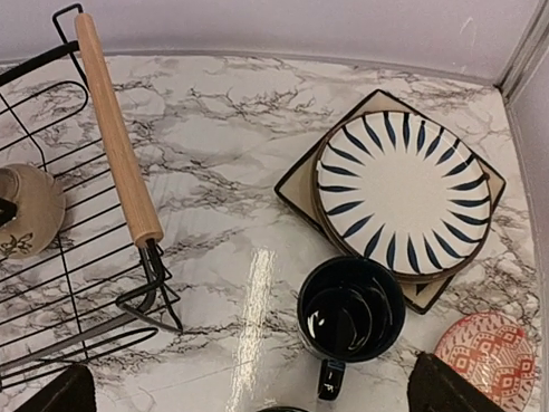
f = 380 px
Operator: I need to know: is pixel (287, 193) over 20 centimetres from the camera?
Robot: yes
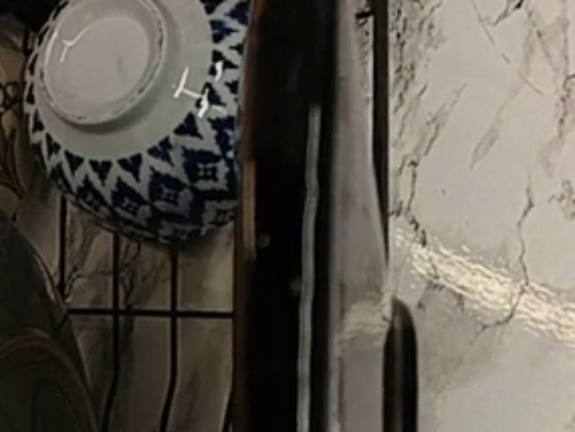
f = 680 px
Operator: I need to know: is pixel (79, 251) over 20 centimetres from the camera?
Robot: yes
